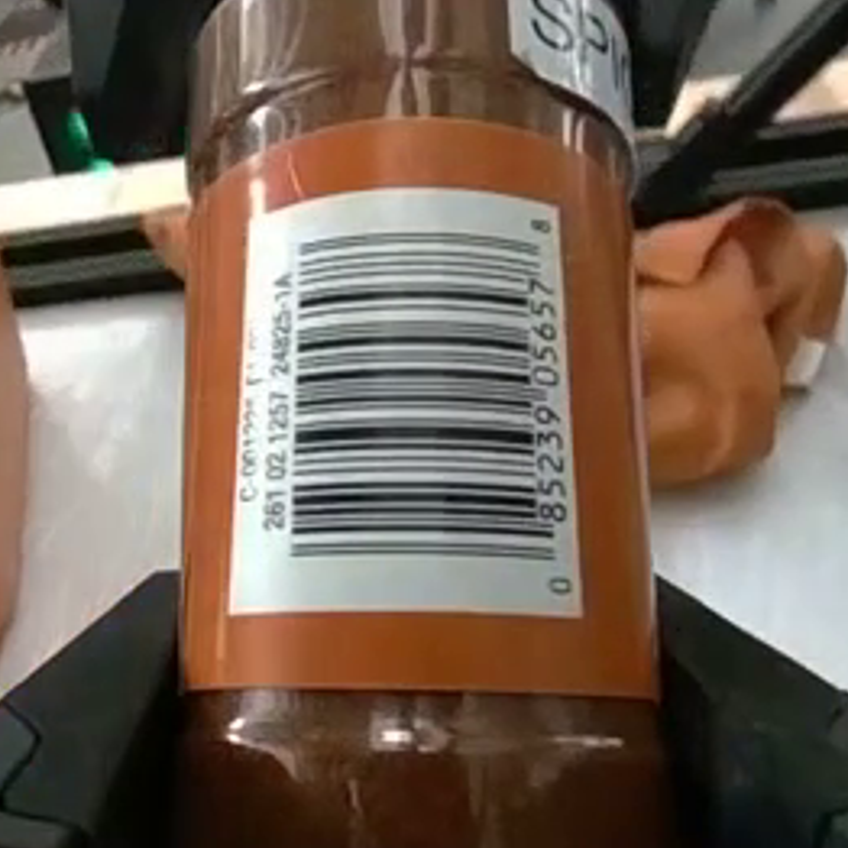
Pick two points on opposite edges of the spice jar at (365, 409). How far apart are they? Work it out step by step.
Real size ≈ 3.8 cm
Edges: (189, 409), (635, 409)
Size in pixels = 635 - 189 = 446 px
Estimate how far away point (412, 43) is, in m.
0.088
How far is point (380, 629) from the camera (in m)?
0.076
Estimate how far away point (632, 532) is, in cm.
8.4
